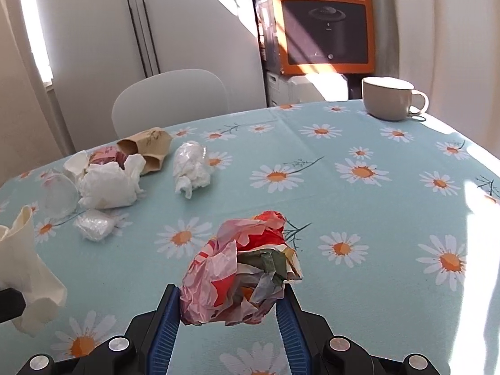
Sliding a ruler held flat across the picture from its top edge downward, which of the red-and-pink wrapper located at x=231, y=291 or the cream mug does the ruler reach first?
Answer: the cream mug
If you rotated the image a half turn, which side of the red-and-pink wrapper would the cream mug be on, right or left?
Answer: left
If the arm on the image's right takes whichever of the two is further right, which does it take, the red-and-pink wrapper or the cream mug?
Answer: the cream mug
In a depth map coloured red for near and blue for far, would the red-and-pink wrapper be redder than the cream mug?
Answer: yes
